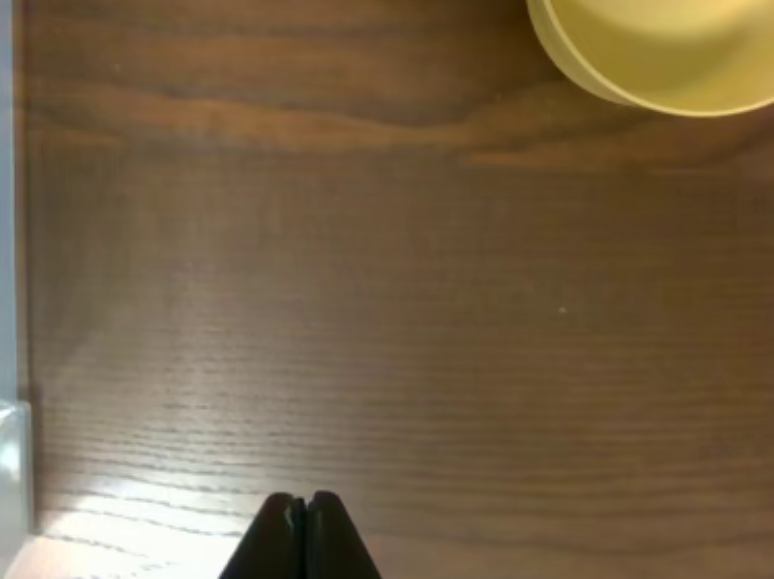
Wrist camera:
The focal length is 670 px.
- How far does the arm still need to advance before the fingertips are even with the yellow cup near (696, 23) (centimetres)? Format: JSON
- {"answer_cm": 21.6}
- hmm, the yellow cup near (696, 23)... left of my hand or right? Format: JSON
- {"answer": "right"}
